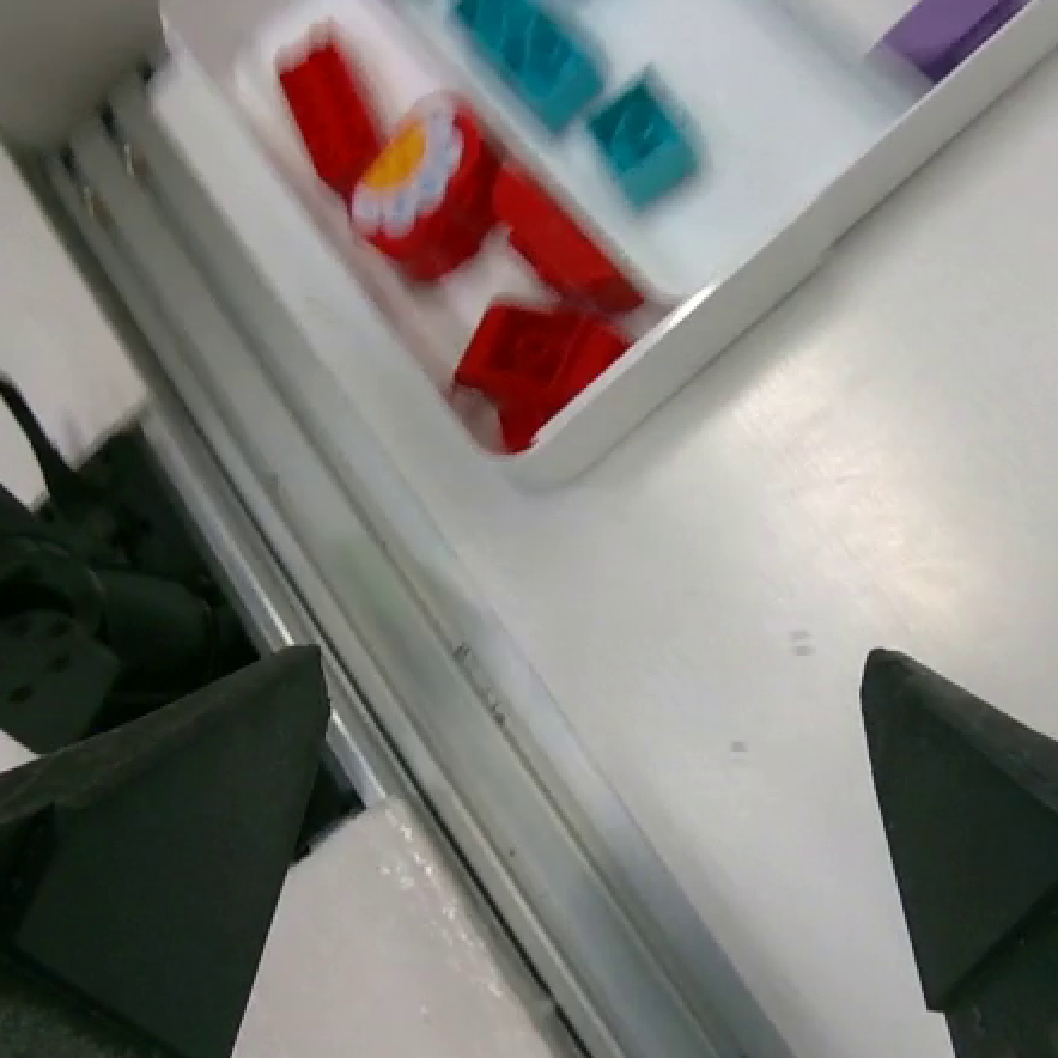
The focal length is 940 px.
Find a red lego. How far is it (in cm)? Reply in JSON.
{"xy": [331, 106], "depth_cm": 39.1}
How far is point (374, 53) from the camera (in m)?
0.413
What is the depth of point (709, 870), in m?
0.320
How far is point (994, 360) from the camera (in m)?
0.317
